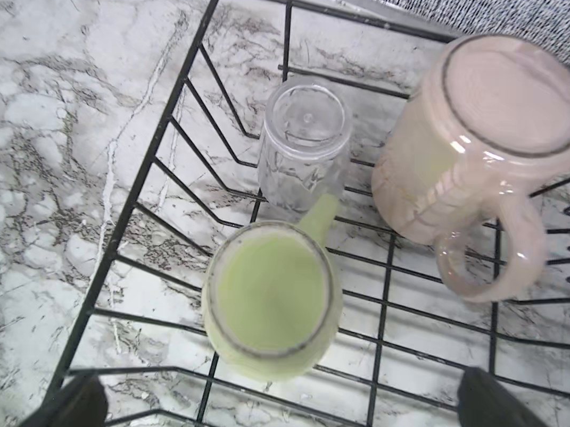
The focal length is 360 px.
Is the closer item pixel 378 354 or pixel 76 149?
pixel 378 354

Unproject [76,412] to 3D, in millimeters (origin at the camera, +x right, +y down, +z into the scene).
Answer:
(-48, 43, 85)

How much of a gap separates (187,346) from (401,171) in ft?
0.641

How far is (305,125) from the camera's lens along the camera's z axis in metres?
0.220

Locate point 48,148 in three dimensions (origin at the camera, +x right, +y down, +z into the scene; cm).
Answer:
(-21.4, -5.6, 31.7)

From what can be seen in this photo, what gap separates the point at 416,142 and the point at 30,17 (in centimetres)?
40.5

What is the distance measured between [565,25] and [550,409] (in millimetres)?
330

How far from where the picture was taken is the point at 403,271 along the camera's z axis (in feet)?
0.953

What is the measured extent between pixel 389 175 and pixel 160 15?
0.957 ft

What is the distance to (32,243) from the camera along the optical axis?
0.960 ft

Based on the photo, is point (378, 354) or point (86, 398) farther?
point (378, 354)

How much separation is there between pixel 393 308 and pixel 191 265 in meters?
0.164

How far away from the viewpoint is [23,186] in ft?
1.003

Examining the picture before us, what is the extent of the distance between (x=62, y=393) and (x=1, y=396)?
0.249 metres

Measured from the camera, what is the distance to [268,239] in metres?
0.169

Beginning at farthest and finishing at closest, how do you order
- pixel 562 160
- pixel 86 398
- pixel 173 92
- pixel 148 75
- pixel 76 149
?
pixel 148 75 > pixel 76 149 > pixel 173 92 > pixel 562 160 > pixel 86 398

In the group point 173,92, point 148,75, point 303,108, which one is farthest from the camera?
point 148,75

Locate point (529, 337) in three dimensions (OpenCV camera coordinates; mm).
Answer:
(189, 89, 285)

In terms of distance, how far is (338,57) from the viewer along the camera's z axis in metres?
0.355

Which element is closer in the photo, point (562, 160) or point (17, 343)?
point (562, 160)

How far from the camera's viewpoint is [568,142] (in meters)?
0.170

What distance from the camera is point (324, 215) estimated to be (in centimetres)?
20.1

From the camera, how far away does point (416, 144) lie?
200 millimetres
